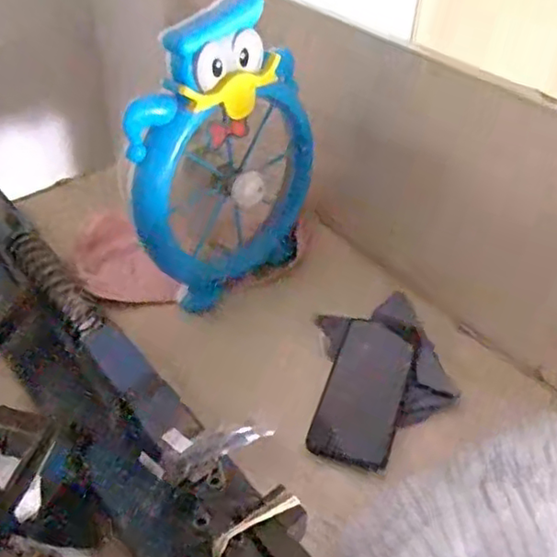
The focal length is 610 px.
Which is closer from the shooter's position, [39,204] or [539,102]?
[539,102]

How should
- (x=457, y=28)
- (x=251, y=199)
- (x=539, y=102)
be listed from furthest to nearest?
(x=457, y=28) → (x=251, y=199) → (x=539, y=102)

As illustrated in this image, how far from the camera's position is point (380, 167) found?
686 millimetres

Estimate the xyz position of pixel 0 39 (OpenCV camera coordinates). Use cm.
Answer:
(-45.7, -39.2, 100.8)

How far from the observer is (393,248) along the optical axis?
27.83 inches

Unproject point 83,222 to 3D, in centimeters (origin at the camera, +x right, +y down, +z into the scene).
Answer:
(-24.1, -6.9, 75.8)

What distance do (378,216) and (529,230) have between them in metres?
0.171

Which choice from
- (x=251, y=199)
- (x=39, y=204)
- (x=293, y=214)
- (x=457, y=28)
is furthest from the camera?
(x=457, y=28)

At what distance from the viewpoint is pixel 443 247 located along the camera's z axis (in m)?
0.673

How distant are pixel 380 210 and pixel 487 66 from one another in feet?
4.350

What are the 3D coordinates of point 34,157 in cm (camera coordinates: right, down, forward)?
(-47.6, -23.6, 119.7)

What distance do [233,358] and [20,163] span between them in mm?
727

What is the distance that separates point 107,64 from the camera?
47.65 inches

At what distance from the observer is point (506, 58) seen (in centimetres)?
181.2

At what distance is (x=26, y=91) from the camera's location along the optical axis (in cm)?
110.9

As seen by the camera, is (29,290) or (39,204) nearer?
(29,290)

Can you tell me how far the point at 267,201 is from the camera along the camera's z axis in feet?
2.326

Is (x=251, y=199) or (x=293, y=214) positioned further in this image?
(x=293, y=214)

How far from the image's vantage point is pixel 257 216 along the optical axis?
0.708m

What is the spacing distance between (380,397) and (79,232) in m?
0.411

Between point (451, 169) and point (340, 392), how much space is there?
0.261 m

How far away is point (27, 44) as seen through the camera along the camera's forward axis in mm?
1056

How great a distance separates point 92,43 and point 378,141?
2.406 ft
